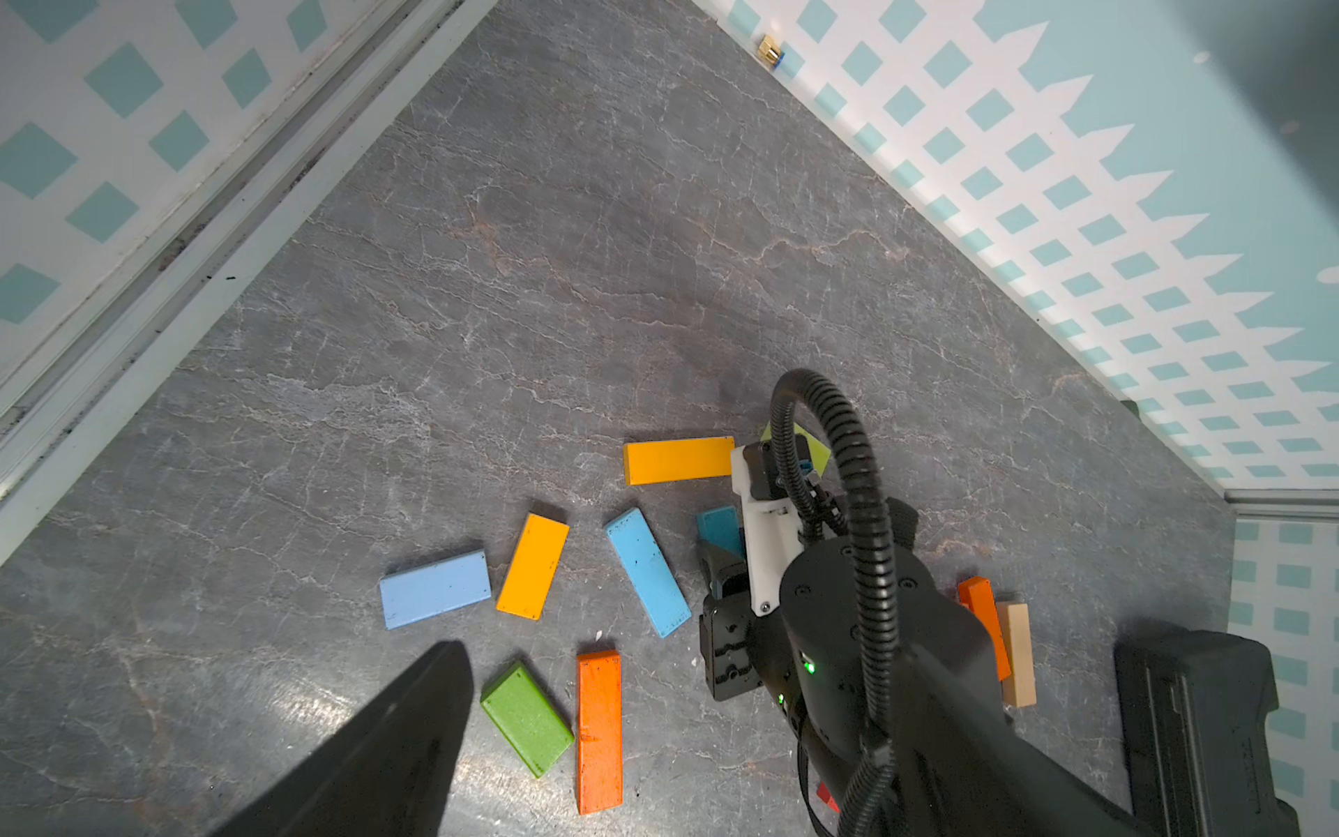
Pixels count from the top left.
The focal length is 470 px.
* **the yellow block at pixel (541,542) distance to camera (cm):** 32
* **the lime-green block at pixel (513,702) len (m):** 0.06
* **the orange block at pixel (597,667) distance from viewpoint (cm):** 32
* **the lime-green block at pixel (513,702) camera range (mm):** 299
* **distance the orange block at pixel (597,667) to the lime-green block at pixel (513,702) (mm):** 55
